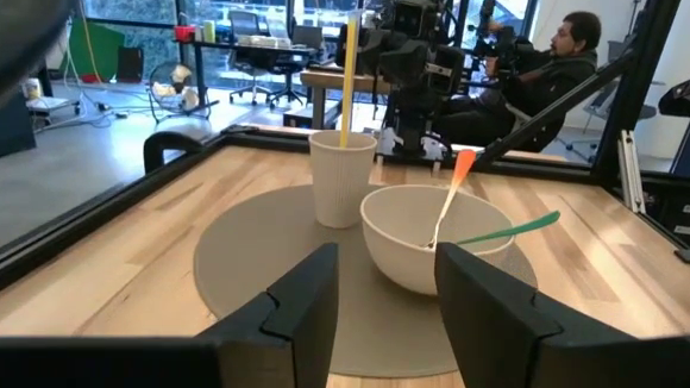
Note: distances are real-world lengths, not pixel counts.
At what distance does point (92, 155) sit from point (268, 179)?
10.270ft

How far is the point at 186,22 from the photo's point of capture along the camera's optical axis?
4.39m

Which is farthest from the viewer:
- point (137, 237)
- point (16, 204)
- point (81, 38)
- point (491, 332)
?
point (81, 38)

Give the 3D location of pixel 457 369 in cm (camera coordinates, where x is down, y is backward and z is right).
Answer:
(13.9, -30.1, 8.9)

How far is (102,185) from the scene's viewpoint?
8.598 feet

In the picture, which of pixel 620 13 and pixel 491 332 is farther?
pixel 620 13

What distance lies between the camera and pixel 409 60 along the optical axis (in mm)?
533

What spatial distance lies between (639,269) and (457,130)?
6.097ft

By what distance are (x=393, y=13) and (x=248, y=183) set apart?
0.34 meters

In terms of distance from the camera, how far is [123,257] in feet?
1.36

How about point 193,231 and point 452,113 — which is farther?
point 452,113

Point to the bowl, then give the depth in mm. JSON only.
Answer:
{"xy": [426, 232], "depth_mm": 445}

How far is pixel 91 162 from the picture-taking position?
2953 millimetres

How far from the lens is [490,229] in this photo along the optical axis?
394 mm

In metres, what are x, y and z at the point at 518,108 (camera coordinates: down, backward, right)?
(-0.478, -2.133, 0.974)

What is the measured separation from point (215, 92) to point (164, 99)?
583 millimetres

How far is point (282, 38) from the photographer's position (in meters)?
4.18

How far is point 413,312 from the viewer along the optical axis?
0.36 m
